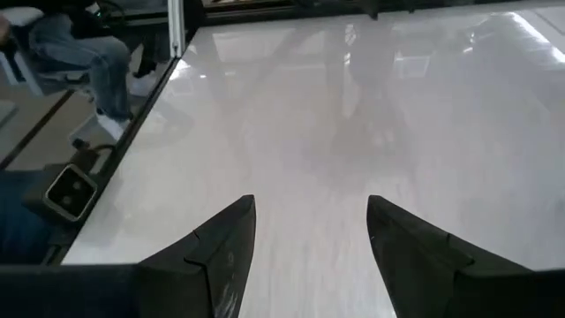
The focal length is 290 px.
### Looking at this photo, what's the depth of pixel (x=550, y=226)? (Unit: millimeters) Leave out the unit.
239

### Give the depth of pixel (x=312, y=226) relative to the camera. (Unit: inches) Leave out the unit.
10.4

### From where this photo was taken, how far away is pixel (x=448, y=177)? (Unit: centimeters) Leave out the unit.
28.2

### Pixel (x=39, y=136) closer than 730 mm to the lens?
nope

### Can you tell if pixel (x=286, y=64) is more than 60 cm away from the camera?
nope

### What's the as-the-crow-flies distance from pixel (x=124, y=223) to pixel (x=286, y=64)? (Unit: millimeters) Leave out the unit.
317

